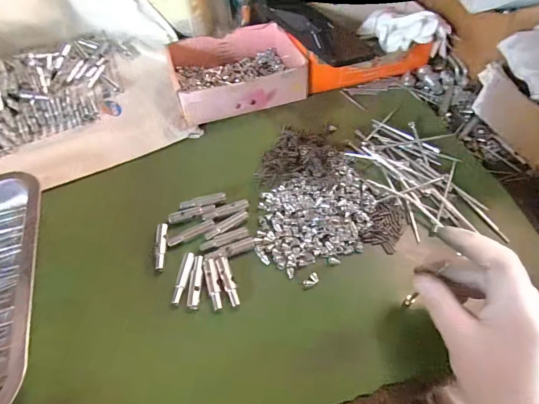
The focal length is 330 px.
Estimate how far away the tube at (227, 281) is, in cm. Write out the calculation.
Edge pixels: (219, 256), (236, 307)
Actual span ~ 5.2 cm
Apparent span = sqrt((236 - 219)**2 + (307 - 256)**2) = 54 px
Depth = focal length * actual span / apparent span = 330 * 5.2 / 54 = 31.8 cm
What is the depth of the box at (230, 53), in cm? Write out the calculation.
Edge pixels: (173, 87), (304, 56)
Actual span ~ 19.1 cm
Apparent span = sqrt((304 - 173)**2 + (87 - 56)**2) = 135 px
Depth = focal length * actual span / apparent span = 330 * 19.1 / 135 = 46.7 cm
